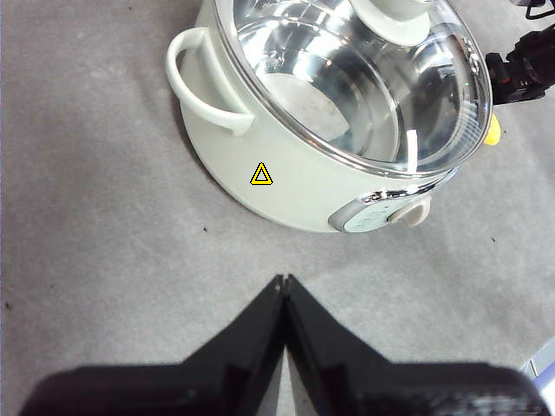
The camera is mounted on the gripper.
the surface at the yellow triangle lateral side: left
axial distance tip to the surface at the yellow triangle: 0.17m
